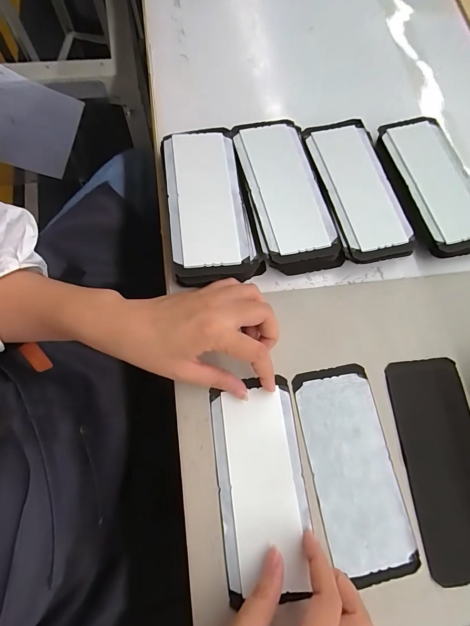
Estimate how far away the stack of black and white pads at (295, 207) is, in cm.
32.6
